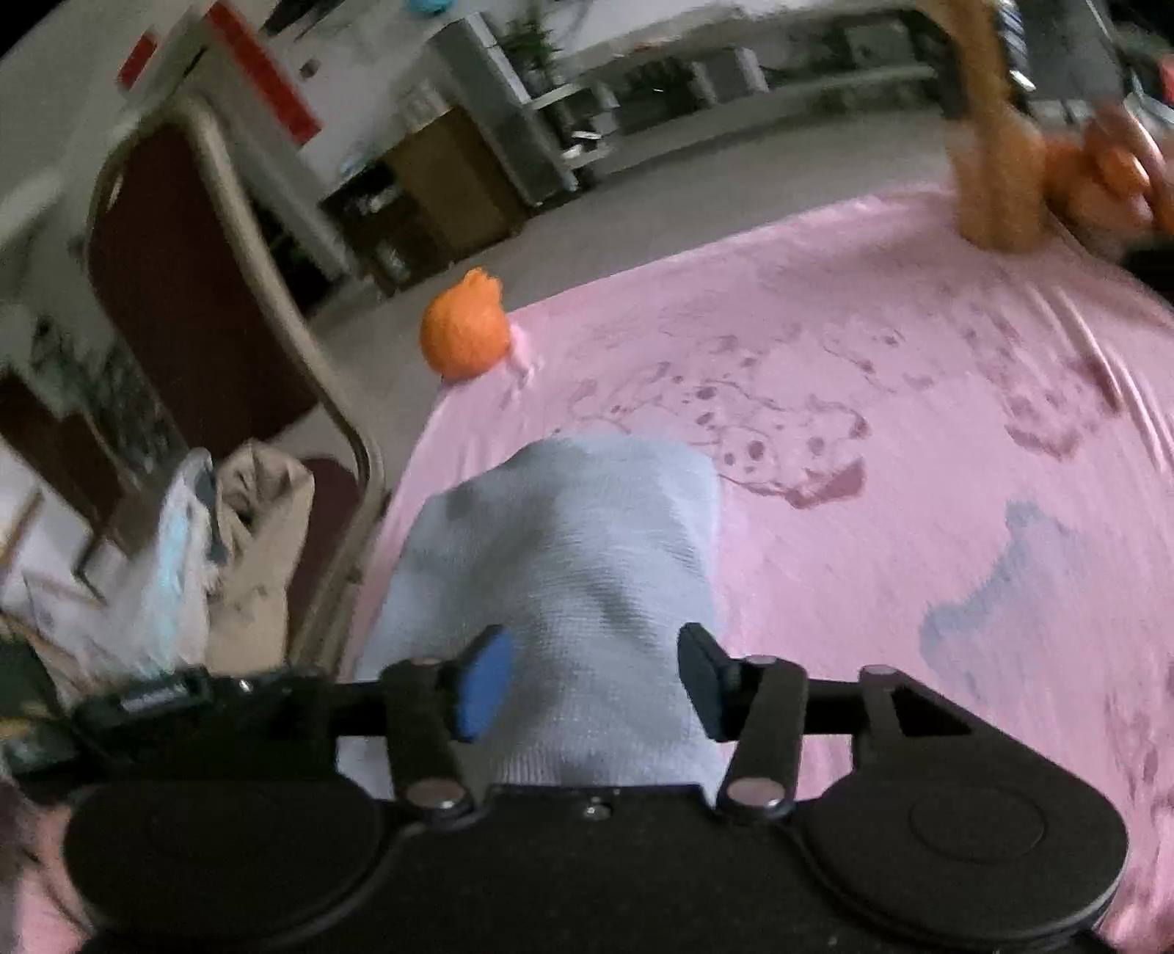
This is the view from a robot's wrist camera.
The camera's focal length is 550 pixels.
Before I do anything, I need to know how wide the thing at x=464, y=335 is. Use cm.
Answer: ~10.0 centimeters.
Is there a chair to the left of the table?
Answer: Yes
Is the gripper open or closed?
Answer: Open
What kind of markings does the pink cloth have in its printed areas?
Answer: Darker outlines and spots
